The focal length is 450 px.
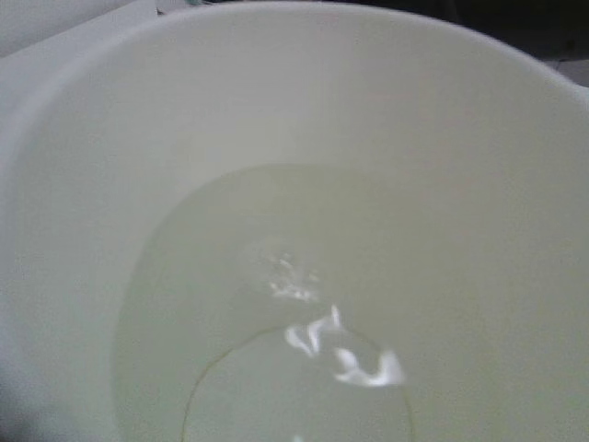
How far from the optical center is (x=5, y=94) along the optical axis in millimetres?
359

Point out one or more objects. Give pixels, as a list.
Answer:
- rippling water [277,360]
